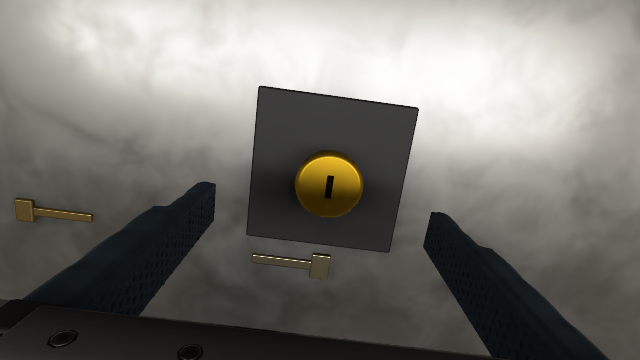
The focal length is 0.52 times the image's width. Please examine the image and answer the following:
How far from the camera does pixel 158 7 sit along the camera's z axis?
263 millimetres

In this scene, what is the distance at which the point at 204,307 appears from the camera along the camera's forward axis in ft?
1.097

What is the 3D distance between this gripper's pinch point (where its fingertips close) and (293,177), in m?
0.088

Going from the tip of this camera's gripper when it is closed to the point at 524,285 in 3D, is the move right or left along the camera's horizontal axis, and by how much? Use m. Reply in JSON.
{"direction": "right", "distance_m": 0.078}

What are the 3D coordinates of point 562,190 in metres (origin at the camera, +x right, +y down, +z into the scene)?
(0.214, 0.009, 0.301)

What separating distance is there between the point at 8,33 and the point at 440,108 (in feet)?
1.146

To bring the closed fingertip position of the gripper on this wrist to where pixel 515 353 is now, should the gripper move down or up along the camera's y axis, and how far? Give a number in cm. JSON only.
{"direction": "down", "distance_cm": 3.5}

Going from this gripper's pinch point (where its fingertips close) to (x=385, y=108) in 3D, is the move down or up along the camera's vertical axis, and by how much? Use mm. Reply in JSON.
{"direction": "up", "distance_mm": 79}

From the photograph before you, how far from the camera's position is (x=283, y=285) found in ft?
1.074

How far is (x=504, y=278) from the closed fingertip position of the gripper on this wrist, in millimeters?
103

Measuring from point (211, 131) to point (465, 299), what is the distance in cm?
22.8

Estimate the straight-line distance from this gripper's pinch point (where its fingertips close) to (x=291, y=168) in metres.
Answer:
0.089

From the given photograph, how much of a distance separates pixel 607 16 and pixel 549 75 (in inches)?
2.25

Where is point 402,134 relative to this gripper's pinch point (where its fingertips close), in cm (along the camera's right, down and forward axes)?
(6.6, -5.9, 7.1)

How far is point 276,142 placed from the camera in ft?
0.920

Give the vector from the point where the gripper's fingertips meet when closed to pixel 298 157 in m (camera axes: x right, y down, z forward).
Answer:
(-0.019, -0.040, 0.077)

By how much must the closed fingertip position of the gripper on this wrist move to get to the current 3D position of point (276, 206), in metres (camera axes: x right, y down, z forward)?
(-0.039, 0.001, 0.088)

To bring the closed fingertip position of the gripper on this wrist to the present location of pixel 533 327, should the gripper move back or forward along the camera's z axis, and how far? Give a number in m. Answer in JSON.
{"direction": "back", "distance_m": 0.100}

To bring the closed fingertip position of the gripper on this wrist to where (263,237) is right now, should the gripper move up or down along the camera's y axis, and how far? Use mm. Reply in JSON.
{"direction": "down", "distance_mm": 29}

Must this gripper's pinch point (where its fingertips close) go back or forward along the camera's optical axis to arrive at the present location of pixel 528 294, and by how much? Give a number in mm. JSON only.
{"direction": "back", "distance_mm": 82}
